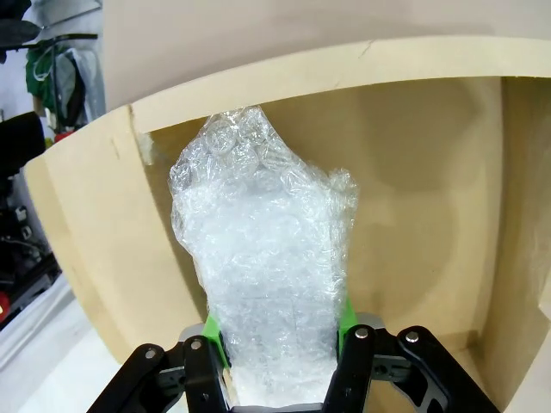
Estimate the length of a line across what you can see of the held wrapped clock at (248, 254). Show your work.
Physical size ≈ 5.9 cm
Endpoints: (184, 247), (345, 266)
Size in pixels = sqrt((345 - 184)^2 + (266 - 247)^2) = 162 px
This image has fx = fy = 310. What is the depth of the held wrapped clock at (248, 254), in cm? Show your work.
Depth = focal length * physical size / size in pixels = 310 * 5.9 / 162 = 11.3 cm
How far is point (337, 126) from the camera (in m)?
0.181
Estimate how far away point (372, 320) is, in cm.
11.5
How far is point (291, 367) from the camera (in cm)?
12.0
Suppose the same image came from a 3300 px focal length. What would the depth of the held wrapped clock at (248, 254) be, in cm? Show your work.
Depth = focal length * physical size / size in pixels = 3300 * 5.9 / 162 = 120.2 cm
